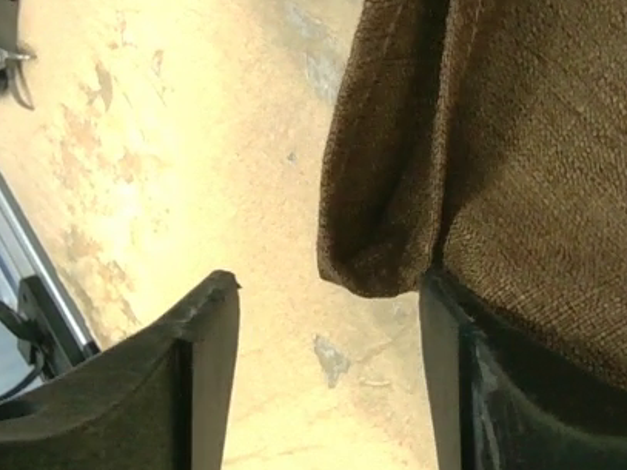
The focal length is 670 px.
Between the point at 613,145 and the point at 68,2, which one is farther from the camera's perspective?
the point at 68,2

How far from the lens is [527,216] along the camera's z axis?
0.425 ft

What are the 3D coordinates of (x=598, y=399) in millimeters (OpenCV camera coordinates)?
(33, 19, 77)

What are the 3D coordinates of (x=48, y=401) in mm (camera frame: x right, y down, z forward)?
(-31, 19, 79)

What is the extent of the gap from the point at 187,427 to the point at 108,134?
0.218 meters

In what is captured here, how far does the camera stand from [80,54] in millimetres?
293

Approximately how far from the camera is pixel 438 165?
0.136m

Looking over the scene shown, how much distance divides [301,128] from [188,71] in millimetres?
60

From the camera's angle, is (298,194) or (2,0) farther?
(298,194)

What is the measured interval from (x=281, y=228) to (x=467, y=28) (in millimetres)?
108

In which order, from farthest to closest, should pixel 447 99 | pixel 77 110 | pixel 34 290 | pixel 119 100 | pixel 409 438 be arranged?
1. pixel 34 290
2. pixel 77 110
3. pixel 119 100
4. pixel 409 438
5. pixel 447 99

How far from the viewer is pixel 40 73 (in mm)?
335

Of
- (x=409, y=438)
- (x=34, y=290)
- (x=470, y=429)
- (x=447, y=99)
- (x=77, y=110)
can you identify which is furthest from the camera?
(x=34, y=290)

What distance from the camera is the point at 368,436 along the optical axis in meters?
0.216

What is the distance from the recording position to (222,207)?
0.791 feet

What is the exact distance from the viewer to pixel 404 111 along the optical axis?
0.134 metres

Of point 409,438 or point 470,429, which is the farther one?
point 409,438

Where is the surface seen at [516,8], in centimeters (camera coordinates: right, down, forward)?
(3.7, -4.1, 11.9)

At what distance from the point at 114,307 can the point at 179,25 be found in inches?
6.99

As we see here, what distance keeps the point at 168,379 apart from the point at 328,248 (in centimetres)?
6.3

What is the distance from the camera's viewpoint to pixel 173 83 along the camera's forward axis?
0.241 m

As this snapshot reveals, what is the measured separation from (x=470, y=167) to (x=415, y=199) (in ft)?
0.050

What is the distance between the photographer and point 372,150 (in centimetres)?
13.8
